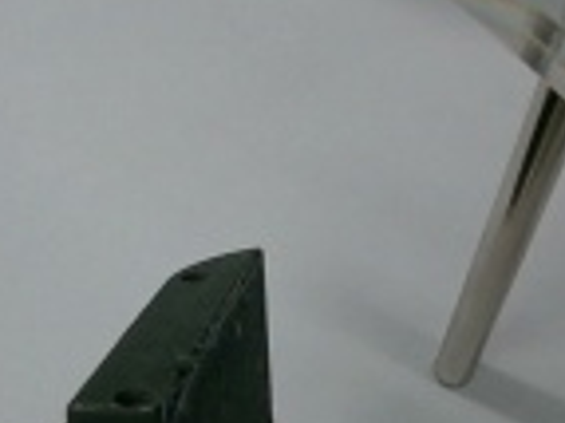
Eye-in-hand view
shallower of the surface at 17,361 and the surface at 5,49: the surface at 17,361
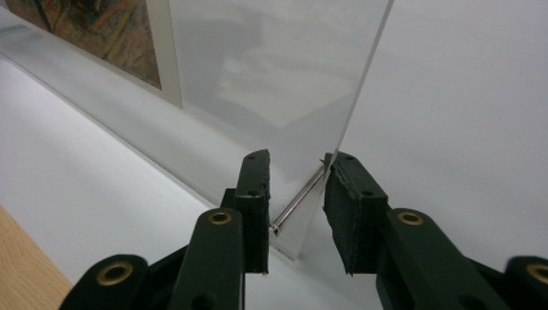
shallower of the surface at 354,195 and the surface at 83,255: the surface at 354,195
